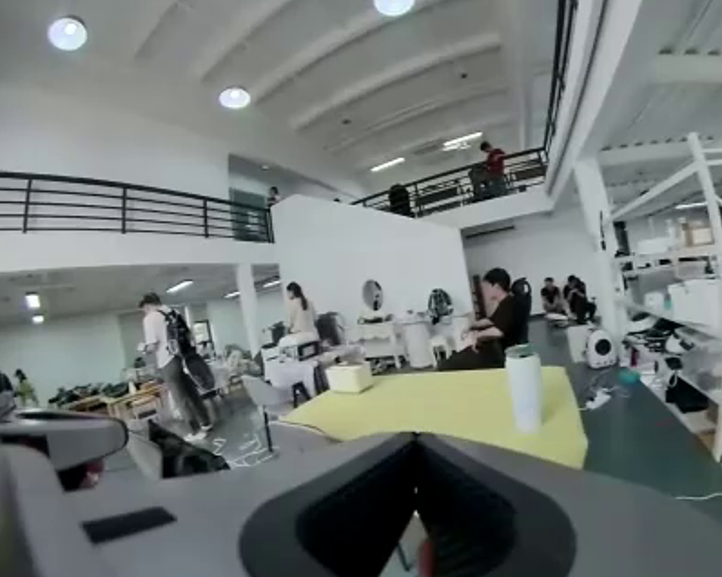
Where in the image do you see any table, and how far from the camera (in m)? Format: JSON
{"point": [443, 401], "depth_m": 0.98}
